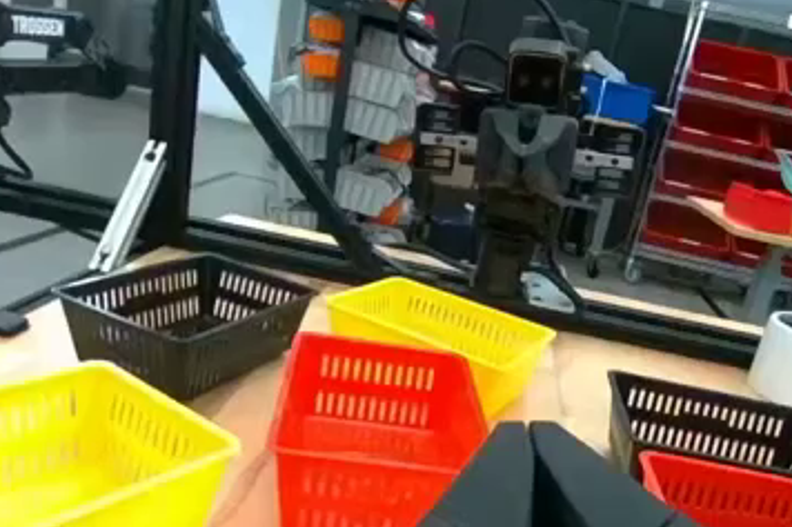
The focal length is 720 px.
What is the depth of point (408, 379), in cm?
47.6
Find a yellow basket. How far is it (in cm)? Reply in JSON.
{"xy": [448, 321], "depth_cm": 60.5}
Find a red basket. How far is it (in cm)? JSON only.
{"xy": [379, 425], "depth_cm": 48.0}
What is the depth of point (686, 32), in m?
4.10
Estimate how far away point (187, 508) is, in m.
0.31
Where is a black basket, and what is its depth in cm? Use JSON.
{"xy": [225, 330], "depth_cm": 46.2}
